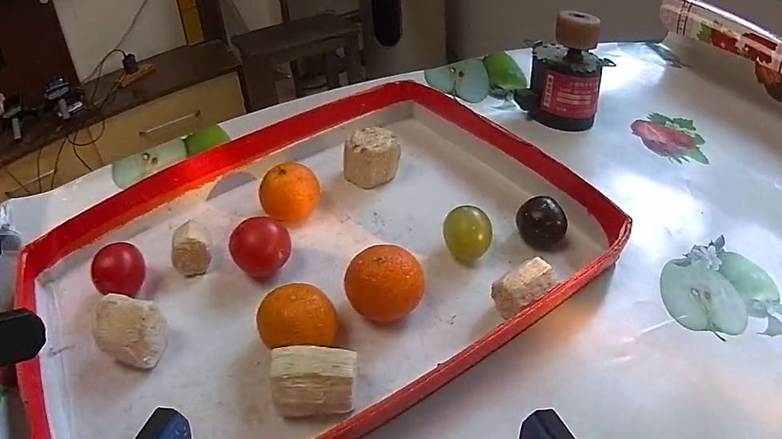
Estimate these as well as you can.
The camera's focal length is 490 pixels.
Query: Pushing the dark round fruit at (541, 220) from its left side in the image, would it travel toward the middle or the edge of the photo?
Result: the edge
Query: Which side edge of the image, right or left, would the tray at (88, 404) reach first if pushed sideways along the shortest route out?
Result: left
